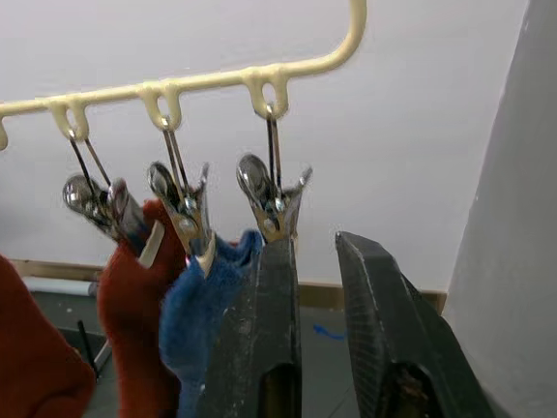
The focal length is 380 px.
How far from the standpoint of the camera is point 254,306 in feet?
0.229

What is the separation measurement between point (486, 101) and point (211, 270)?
82.6 centimetres

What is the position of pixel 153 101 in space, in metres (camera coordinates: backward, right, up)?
(-0.184, -0.061, 0.052)

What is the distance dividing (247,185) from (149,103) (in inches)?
3.51

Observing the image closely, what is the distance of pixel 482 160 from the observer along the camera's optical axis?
0.857m

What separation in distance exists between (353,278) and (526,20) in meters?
0.840

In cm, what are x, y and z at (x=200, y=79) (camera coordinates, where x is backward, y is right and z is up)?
(-17.8, -3.7, 6.1)

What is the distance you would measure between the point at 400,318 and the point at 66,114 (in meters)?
0.191

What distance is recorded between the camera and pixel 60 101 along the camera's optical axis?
0.611 feet

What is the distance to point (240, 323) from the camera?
6.7 centimetres

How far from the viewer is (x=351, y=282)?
3.33 inches

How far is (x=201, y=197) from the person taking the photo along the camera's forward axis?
15.8cm

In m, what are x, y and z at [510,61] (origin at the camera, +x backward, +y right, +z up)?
(-0.743, 0.463, 0.295)

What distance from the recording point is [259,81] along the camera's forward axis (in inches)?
6.67

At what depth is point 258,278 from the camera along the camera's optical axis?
76mm

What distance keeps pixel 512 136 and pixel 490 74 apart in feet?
0.438

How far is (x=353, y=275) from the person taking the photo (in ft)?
0.274
